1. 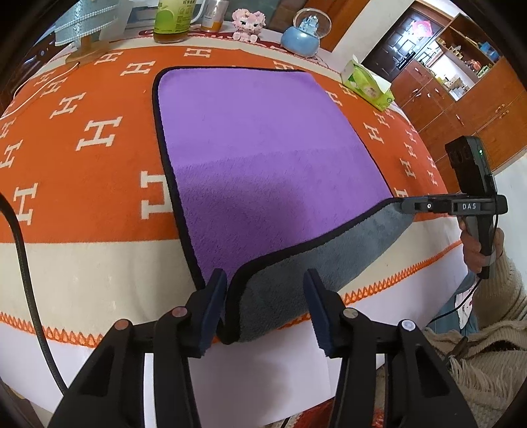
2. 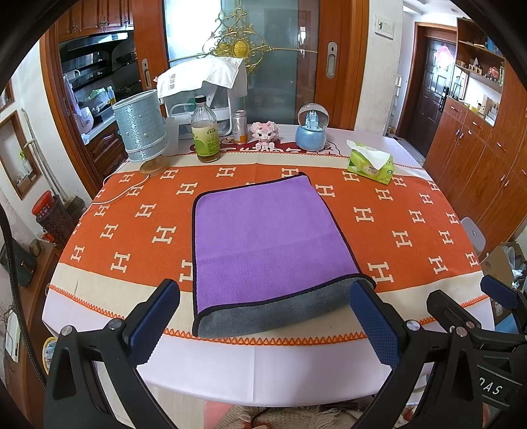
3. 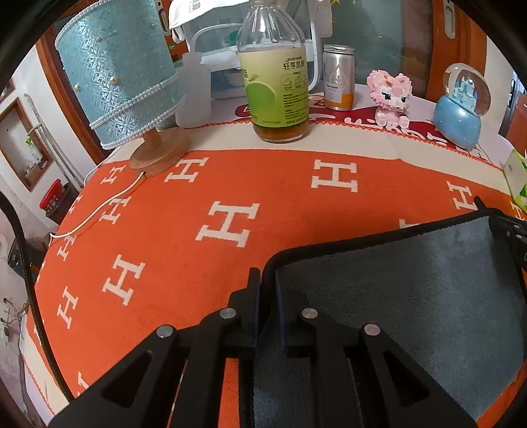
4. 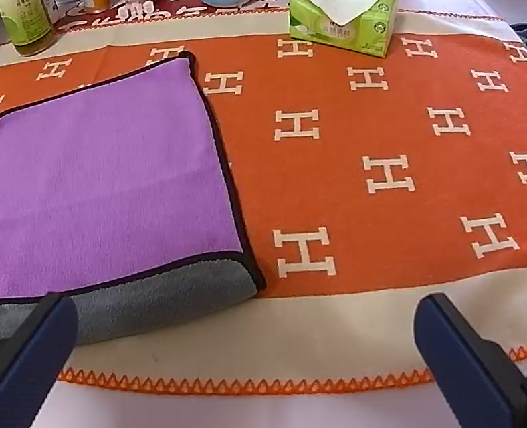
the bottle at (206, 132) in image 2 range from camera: 50 centimetres
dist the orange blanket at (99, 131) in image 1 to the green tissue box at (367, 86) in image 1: 54 centimetres
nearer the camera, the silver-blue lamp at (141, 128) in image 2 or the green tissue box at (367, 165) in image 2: The silver-blue lamp
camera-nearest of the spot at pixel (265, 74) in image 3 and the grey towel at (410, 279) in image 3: The grey towel at (410, 279) in image 3
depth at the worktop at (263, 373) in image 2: 23 centimetres
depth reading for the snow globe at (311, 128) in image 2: 57 centimetres
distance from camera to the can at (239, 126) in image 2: 61 centimetres
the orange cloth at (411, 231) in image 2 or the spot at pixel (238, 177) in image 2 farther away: The spot at pixel (238, 177) in image 2
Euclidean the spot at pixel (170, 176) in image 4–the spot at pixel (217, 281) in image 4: 13 centimetres
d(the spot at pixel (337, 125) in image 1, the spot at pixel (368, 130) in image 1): 11 centimetres
